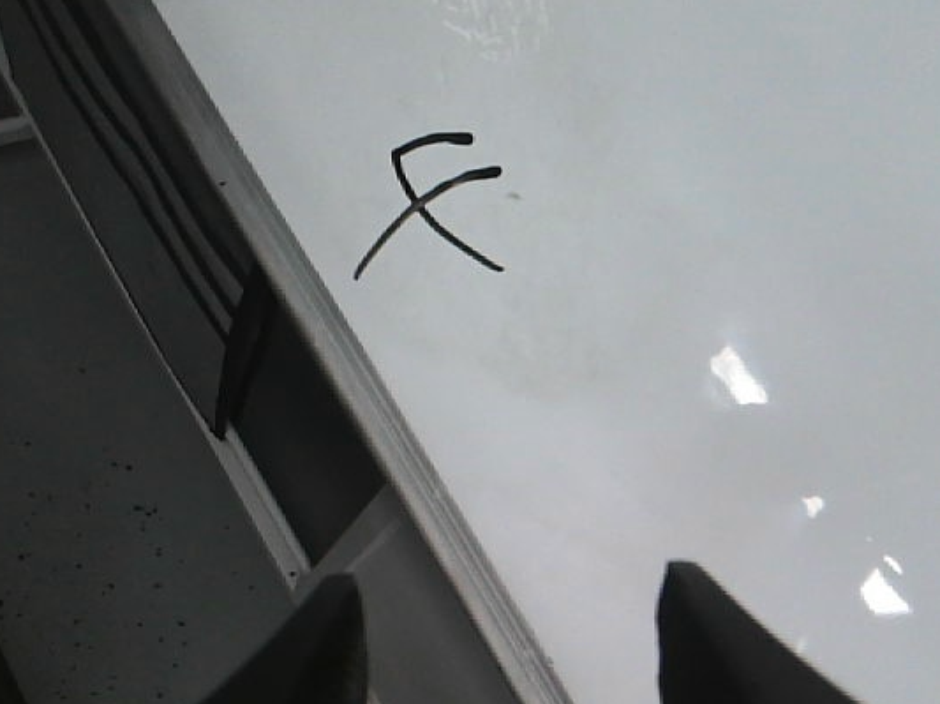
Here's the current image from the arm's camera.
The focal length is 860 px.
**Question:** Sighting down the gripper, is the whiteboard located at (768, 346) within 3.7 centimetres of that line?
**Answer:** no

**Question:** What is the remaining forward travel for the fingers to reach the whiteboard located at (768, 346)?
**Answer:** Roughly 0.193 metres.

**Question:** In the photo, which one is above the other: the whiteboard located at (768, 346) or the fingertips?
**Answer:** The whiteboard located at (768, 346).

